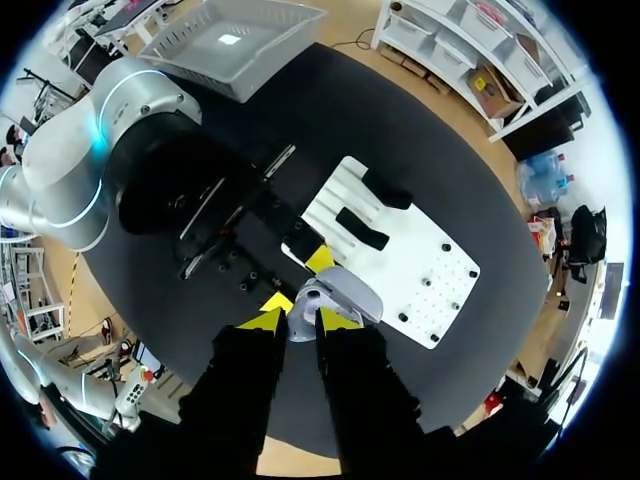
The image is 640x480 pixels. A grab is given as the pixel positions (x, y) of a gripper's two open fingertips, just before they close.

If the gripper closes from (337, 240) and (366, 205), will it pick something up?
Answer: No

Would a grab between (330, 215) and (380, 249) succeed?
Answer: No

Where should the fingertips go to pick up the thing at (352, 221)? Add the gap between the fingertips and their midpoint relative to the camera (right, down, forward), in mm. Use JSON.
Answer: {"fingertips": [[332, 205], [381, 253]], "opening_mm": 88, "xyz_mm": [63, -4, 261]}

